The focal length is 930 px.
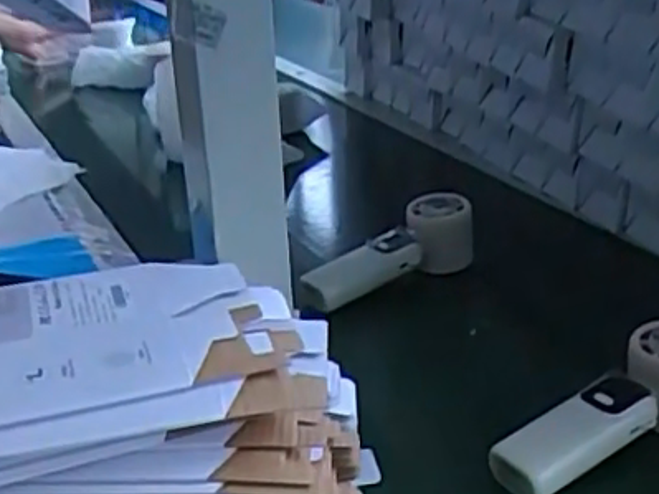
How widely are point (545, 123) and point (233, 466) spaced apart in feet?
2.18

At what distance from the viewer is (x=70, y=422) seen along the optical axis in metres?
0.35

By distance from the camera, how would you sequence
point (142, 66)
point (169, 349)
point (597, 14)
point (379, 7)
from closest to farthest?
point (169, 349), point (597, 14), point (379, 7), point (142, 66)

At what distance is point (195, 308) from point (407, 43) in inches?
36.76

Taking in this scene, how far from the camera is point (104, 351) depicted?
0.40 meters

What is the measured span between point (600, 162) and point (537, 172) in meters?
0.11

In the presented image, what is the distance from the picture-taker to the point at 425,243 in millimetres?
822

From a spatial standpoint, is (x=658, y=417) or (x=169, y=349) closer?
(x=169, y=349)

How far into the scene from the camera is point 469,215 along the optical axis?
807 millimetres

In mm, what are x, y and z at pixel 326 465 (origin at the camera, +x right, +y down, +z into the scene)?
(-1, 93, 395)

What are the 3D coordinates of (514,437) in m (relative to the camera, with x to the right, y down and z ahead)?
(0.109, 0.112, 0.541)

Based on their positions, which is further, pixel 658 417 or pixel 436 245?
pixel 436 245

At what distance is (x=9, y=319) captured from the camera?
42.3 centimetres

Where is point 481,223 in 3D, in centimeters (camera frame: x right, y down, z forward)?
(13.4, -2.0, 81.4)

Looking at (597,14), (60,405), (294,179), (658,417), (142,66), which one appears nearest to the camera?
(60,405)

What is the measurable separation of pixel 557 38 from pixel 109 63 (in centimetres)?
92.0

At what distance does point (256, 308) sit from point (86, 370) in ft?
0.28

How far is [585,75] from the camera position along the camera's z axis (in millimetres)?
859

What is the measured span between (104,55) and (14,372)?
1.27 meters

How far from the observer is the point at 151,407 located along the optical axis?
0.36 m

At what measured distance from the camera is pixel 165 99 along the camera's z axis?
1.21 metres

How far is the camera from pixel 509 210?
32.47 inches

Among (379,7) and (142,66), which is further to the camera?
(142,66)
